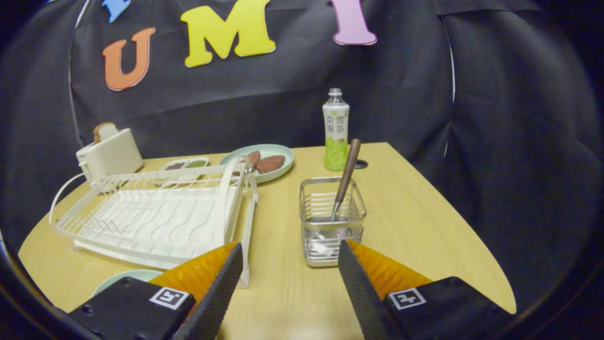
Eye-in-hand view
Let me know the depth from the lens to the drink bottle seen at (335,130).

about 45.9 cm

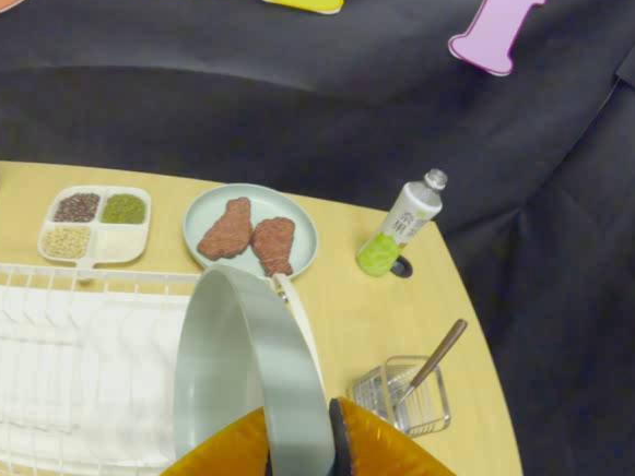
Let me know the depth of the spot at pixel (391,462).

about 8.5 cm

